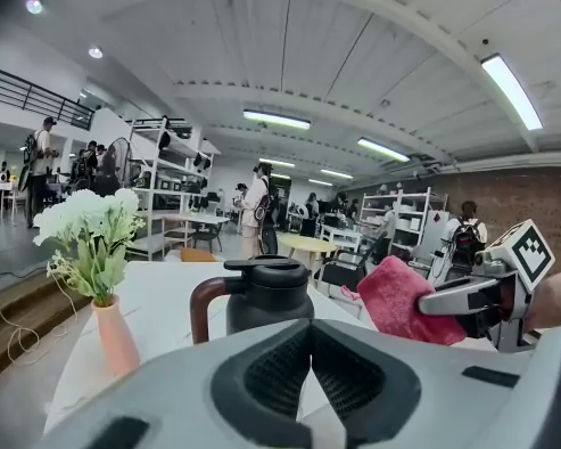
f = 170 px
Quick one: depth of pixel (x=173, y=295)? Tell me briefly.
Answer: From the viewpoint of this photo, pixel (x=173, y=295) is 46.0 centimeters away.
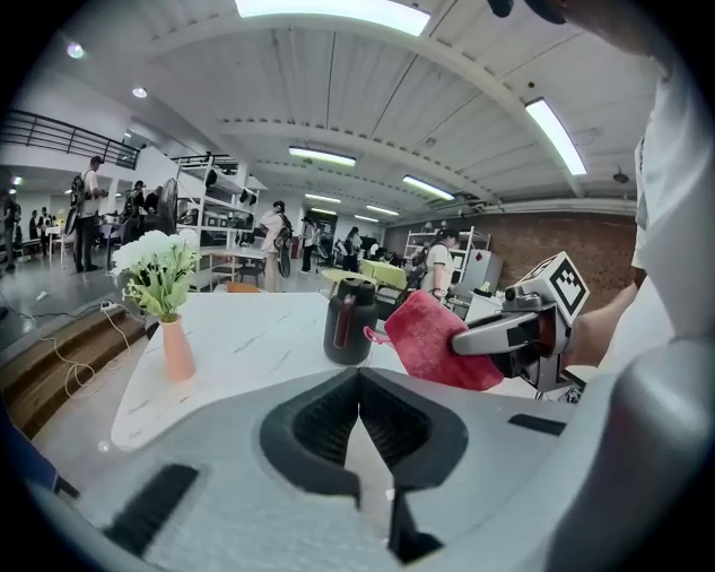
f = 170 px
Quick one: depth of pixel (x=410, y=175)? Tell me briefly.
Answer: From the viewpoint of this photo, pixel (x=410, y=175) is 283.9 centimeters away.
